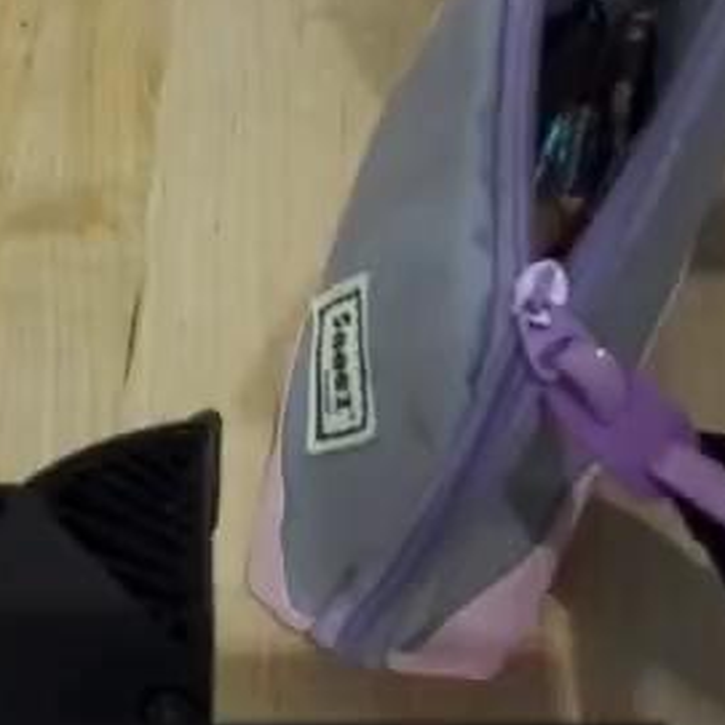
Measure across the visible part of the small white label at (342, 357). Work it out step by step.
True size ≈ 4.0 cm
Endpoints: (342, 282), (342, 448)
Size in the image = 448 - 282 = 166 px
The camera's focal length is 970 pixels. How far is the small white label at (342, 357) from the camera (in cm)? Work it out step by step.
Depth = focal length × true size / size in the image = 970 × 4.0 / 166 = 23.4 cm
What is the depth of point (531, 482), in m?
0.20
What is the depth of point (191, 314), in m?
0.30
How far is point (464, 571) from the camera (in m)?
0.21
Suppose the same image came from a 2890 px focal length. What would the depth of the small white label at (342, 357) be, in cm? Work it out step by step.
Depth = focal length × true size / size in the image = 2890 × 4.0 / 166 = 69.6 cm
